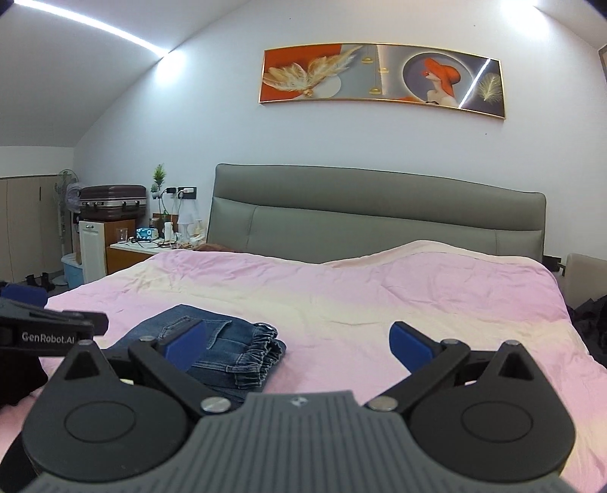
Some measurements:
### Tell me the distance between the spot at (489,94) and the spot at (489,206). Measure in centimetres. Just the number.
67

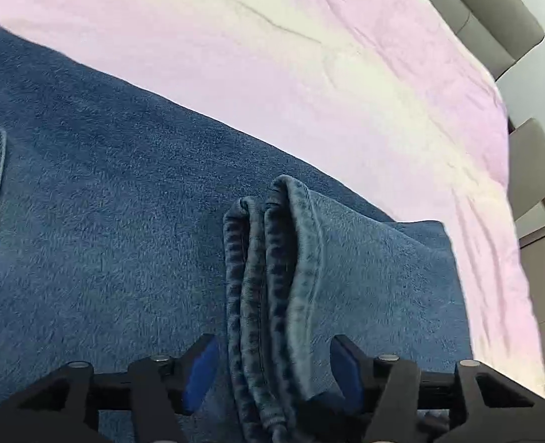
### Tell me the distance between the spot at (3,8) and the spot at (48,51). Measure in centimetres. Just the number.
6

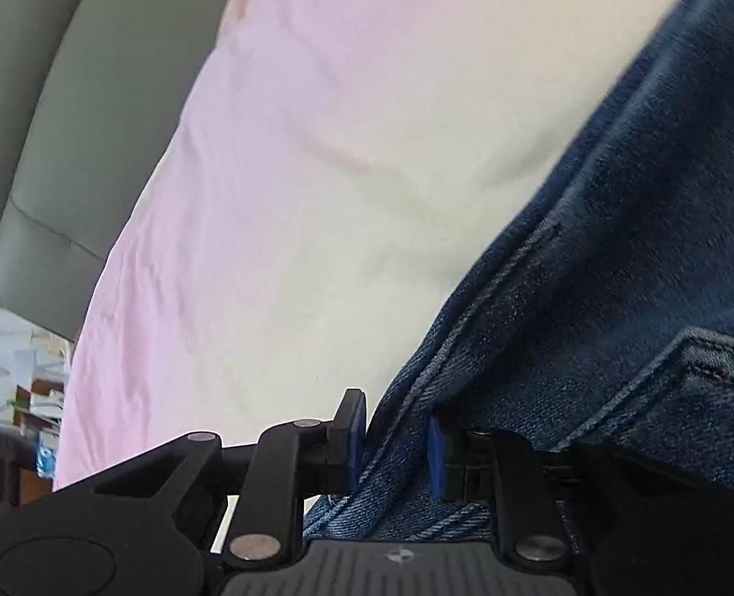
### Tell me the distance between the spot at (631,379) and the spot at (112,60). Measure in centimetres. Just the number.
85

